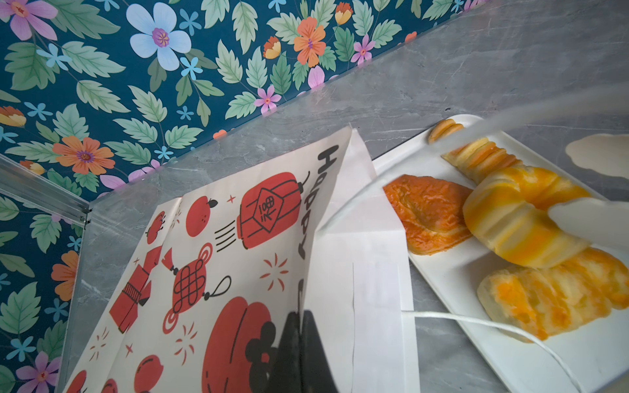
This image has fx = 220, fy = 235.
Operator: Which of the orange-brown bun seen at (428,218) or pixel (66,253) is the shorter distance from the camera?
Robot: the orange-brown bun seen at (428,218)
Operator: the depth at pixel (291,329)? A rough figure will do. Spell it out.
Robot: eight centimetres
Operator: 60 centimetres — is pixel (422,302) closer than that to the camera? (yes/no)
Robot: yes
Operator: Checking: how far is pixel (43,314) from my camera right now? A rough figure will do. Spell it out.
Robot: thirty-seven centimetres
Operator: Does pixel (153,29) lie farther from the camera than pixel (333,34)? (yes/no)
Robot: no
